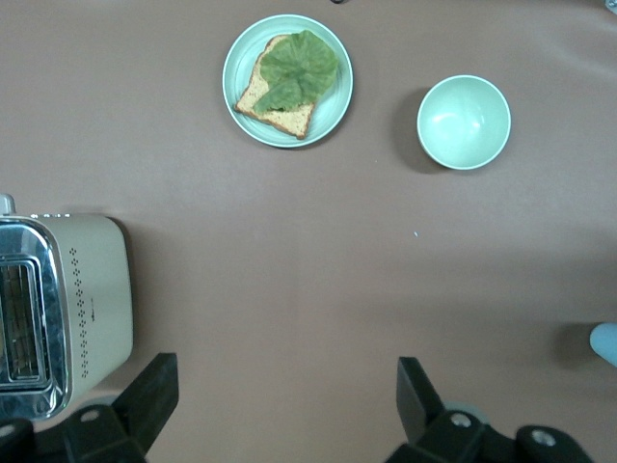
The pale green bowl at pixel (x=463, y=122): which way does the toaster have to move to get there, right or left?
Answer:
right
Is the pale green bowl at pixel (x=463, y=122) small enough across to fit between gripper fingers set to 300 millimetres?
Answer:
yes
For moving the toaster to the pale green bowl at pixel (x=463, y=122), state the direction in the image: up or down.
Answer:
up
